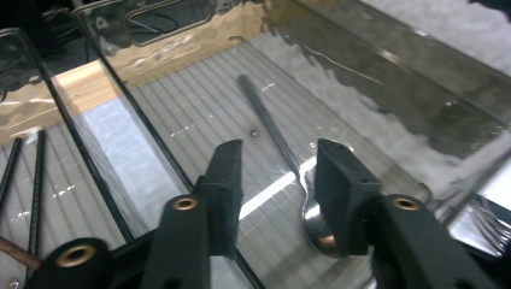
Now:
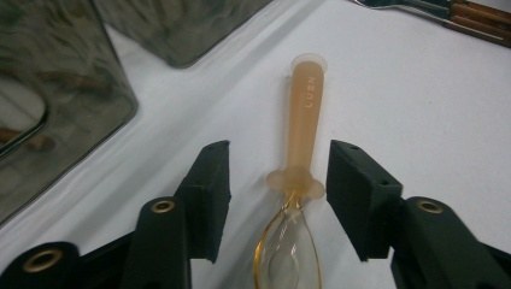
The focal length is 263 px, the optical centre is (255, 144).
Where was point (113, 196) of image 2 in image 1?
out of view
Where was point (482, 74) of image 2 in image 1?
out of view
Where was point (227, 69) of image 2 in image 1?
out of view
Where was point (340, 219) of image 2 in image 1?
on the gripper
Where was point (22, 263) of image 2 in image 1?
on the gripper
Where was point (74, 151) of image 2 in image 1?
out of view
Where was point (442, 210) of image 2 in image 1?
on the gripper
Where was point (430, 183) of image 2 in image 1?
out of view
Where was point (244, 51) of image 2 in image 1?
out of view
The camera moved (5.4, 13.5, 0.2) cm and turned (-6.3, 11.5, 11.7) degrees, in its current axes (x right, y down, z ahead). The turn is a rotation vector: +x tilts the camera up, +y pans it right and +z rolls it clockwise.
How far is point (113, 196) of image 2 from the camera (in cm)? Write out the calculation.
Same point in image 1: out of view, so can't triangulate
Depth ≈ 11.8 cm
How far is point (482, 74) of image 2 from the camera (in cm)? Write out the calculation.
Same point in image 1: out of view, so can't triangulate
Depth ≈ 18.2 cm
